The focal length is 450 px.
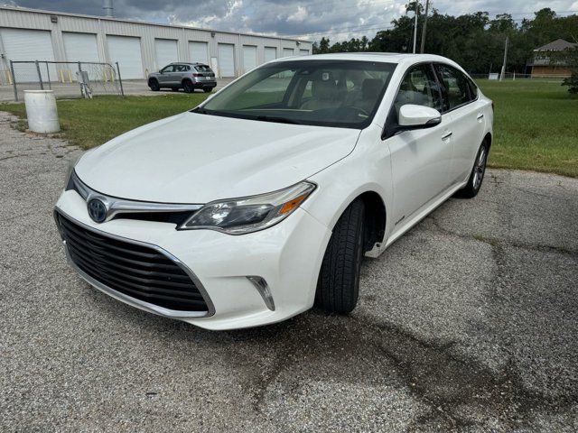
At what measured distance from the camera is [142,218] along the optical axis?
217 centimetres

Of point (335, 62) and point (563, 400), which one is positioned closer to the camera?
point (563, 400)

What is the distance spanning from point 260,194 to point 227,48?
157 feet

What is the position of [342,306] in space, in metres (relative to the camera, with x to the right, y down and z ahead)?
(0.31, 0.52, 2.57)

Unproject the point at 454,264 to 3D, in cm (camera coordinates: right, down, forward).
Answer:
(129, 38, 348)

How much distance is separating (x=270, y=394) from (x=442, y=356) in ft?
3.11

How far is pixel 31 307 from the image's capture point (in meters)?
2.80

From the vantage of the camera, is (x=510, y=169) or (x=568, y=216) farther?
(x=510, y=169)

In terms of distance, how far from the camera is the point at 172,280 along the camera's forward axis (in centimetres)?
211

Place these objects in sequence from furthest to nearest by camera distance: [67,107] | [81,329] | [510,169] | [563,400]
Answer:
[67,107] → [510,169] → [81,329] → [563,400]

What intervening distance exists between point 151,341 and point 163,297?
1.47 feet

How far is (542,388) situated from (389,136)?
1.64 m

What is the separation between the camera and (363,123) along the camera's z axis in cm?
286

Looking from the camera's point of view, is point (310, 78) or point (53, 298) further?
point (310, 78)

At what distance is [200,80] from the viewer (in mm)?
24750

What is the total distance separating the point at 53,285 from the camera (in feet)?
10.0

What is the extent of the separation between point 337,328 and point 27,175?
5087mm

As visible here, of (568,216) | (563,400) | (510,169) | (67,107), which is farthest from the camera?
(67,107)

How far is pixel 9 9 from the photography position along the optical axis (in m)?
30.2

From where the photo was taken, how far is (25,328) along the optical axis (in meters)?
2.58

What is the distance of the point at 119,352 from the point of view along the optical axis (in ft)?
7.83

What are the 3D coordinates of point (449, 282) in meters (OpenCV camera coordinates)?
(1.14, 0.47, 3.19)

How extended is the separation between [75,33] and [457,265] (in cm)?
3833
